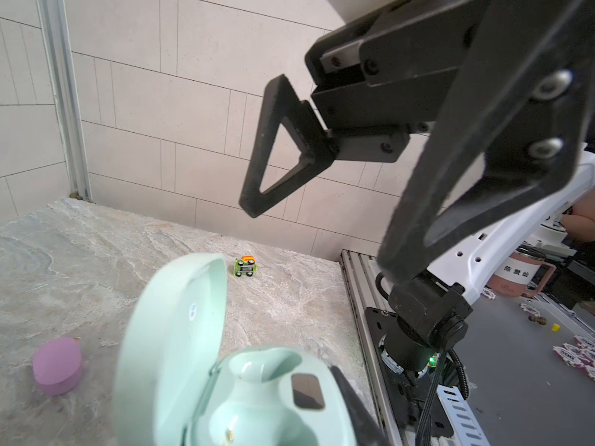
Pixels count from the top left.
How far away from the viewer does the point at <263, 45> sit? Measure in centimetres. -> Depth: 51.6 cm.
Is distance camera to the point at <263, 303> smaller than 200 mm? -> No
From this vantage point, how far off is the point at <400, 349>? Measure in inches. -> Maybe 14.8 in.
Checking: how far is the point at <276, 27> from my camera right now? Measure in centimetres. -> 50.5 cm from the camera.
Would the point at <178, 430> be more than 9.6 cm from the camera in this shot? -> No
